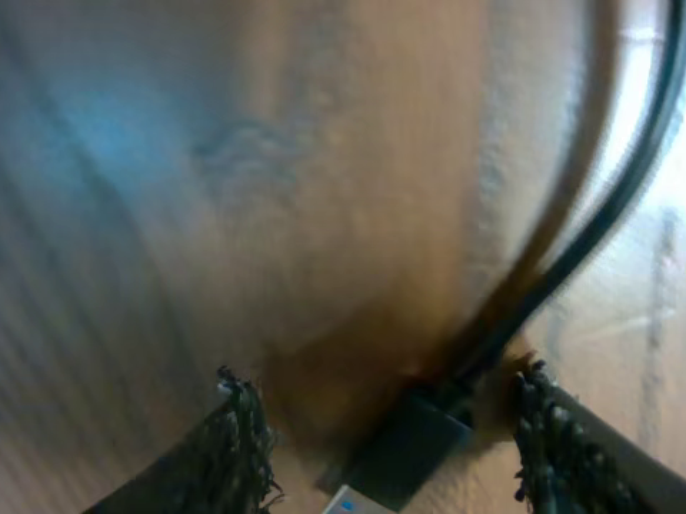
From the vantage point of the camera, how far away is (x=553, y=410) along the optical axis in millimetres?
75

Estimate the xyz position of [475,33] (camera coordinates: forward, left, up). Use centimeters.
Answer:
(6.9, -2.0, 3.4)

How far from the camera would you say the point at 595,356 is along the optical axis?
0.086m

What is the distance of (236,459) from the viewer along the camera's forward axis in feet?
0.254

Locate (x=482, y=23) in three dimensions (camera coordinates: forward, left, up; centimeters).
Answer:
(6.9, -2.1, 3.6)

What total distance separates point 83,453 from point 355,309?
7.5 centimetres

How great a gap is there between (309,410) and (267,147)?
0.179ft

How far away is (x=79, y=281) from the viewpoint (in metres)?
0.095

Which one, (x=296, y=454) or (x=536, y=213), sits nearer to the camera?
(x=536, y=213)

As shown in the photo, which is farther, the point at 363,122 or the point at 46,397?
the point at 46,397

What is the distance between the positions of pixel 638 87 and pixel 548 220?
0.98 inches

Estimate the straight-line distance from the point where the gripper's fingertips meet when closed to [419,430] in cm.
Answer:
0.8

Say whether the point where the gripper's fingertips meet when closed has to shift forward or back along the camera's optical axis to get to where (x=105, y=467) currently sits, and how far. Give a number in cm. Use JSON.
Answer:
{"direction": "forward", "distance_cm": 1.8}

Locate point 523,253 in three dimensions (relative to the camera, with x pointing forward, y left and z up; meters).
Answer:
(0.081, -0.033, 0.001)

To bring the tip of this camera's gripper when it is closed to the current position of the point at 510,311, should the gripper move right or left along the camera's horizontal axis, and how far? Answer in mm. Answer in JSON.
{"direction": "right", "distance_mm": 23}

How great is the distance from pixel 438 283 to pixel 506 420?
3.4cm

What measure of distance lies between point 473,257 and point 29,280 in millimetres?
86

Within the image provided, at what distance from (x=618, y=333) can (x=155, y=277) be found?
0.089 metres

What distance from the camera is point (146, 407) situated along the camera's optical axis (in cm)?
10.4

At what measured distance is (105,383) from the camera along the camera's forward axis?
0.339ft

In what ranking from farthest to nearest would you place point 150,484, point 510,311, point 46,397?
1. point 46,397
2. point 510,311
3. point 150,484

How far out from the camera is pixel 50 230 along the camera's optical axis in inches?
3.61

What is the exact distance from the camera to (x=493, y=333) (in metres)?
0.086

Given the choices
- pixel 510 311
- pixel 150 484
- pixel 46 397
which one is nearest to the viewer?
pixel 150 484

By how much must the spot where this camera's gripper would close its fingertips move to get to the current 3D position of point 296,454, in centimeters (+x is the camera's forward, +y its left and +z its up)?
(0.9, 1.8, -0.9)

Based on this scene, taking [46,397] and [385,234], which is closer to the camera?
[385,234]

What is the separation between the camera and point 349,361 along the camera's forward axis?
93 mm
